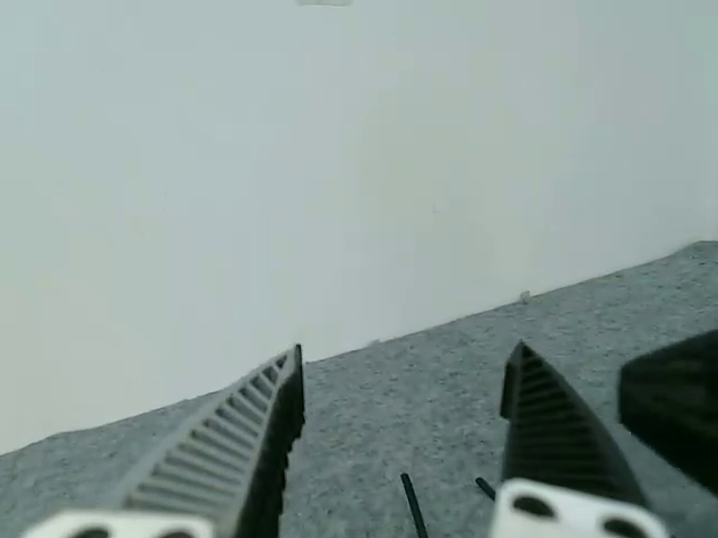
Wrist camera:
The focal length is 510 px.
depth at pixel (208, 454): 3.3 in
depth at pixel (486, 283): 23.3 in
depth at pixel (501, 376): 18.3 in
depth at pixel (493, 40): 20.2 in
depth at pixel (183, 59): 16.2 in
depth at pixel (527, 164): 22.4 in
